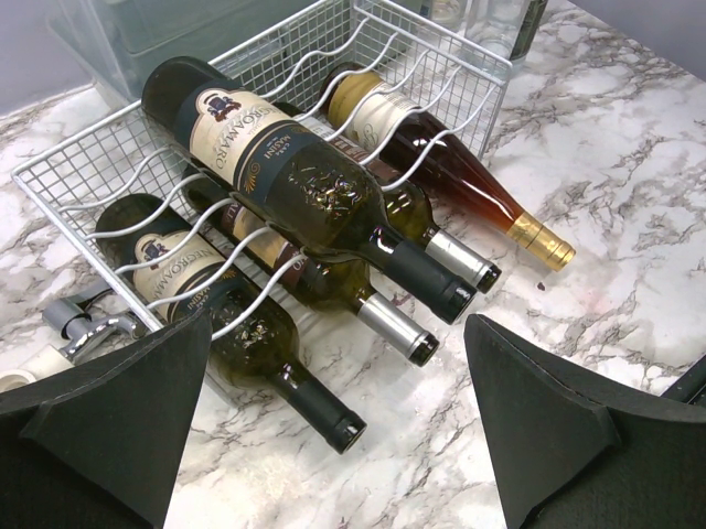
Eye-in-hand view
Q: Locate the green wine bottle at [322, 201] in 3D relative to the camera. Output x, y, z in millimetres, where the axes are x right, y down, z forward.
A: [-22, -44, 280]
